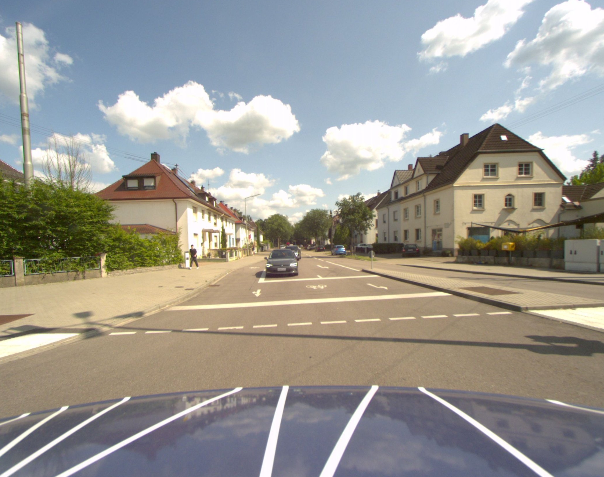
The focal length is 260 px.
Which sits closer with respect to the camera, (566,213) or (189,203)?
(189,203)

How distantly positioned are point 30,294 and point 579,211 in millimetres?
41789

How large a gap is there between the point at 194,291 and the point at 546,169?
34.0 metres

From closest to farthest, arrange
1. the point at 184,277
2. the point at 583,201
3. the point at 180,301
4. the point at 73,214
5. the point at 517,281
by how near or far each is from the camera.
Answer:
the point at 180,301
the point at 73,214
the point at 517,281
the point at 184,277
the point at 583,201

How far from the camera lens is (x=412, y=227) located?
35773mm

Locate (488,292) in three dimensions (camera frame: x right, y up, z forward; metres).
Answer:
(5.47, -1.61, 8.09)

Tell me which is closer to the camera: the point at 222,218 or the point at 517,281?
the point at 517,281

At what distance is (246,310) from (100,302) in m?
5.05

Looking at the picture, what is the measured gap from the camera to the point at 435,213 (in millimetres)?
30287

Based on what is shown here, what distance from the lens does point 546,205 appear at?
27.6 meters

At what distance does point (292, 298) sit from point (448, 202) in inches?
988

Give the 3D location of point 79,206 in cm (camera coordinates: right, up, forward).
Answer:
(-1031, 148, 1165)

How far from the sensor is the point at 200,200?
99.5ft

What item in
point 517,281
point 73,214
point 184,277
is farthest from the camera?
point 184,277

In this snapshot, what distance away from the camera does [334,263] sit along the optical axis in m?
22.4

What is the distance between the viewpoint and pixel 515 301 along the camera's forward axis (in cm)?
669

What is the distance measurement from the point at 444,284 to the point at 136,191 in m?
27.1

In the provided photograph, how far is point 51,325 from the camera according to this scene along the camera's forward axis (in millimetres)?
5731

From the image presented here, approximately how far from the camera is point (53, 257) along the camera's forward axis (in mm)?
11359

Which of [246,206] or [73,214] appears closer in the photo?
[73,214]

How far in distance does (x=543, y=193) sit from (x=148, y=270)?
35584 millimetres

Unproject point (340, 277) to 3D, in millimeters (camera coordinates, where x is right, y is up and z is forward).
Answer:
(1885, -1992, 13433)

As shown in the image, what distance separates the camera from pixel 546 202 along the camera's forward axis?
27573 mm
